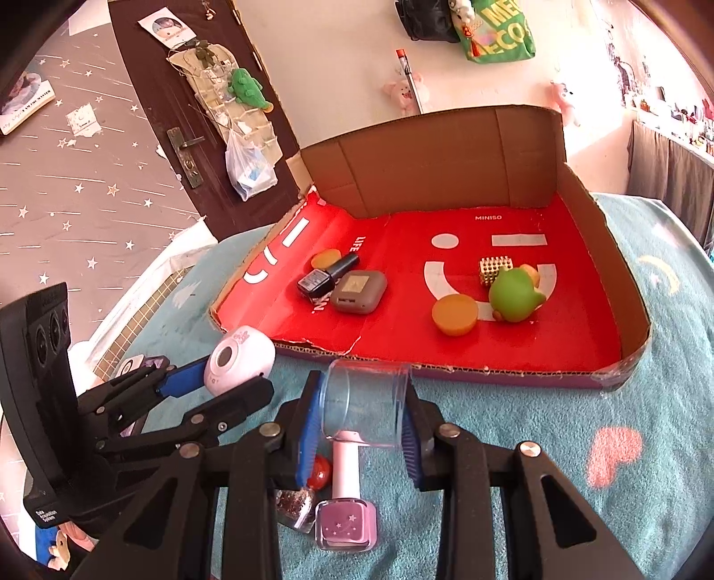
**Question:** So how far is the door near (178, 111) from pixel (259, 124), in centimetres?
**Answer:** About 42.2 centimetres.

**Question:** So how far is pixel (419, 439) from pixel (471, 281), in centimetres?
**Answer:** About 20.2 centimetres.

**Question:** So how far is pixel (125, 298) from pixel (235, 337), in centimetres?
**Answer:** About 69.0 centimetres.

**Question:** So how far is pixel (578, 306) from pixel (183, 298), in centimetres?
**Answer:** About 61.5 centimetres.

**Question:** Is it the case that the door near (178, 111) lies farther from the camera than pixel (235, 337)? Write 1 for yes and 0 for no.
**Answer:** 1

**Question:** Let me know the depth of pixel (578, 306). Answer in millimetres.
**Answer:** About 172 millimetres.

